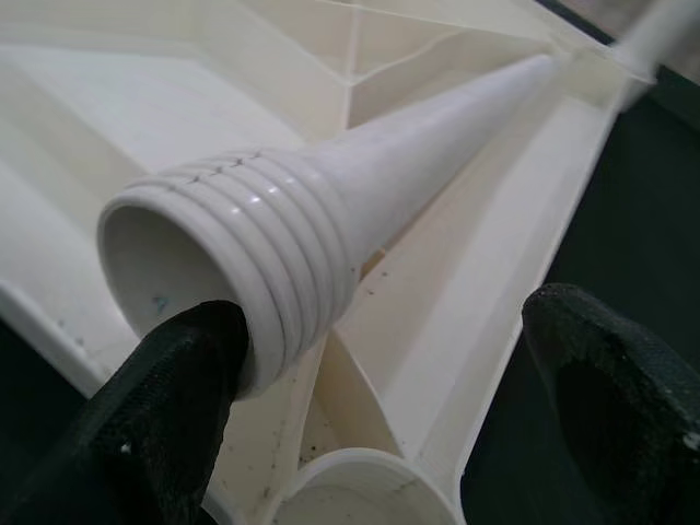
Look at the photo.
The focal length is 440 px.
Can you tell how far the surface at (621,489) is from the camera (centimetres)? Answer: roughly 6.7 cm
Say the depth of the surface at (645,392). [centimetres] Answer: roughly 6.1 cm
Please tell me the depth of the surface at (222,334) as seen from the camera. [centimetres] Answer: roughly 7.5 cm
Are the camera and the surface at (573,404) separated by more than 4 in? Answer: no
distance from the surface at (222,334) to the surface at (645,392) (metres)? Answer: roughly 0.065 m
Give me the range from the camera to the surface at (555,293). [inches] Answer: roughly 3.5 in
